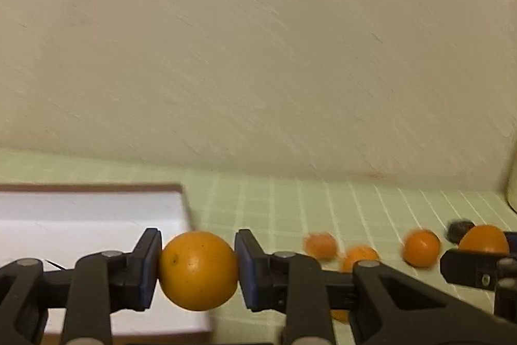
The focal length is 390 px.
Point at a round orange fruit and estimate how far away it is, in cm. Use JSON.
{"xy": [198, 266], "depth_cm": 13.0}
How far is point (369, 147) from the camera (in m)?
0.53
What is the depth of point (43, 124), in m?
0.59
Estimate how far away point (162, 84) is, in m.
0.55
